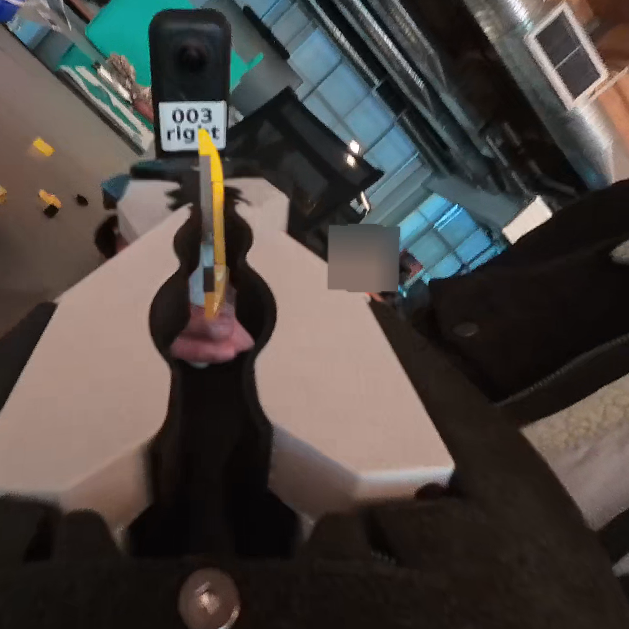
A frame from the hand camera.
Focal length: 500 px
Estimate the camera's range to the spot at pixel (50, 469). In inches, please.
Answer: It's 2.5 inches away.
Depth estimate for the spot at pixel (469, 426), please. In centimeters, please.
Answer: That's 8.0 centimeters.
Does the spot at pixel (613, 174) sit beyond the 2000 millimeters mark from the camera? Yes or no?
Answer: yes
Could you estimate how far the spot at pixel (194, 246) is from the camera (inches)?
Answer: Somewhere near 4.5 inches.
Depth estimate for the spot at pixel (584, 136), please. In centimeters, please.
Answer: Approximately 410.8 centimeters.
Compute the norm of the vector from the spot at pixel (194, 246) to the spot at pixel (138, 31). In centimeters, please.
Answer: 137.0 centimeters
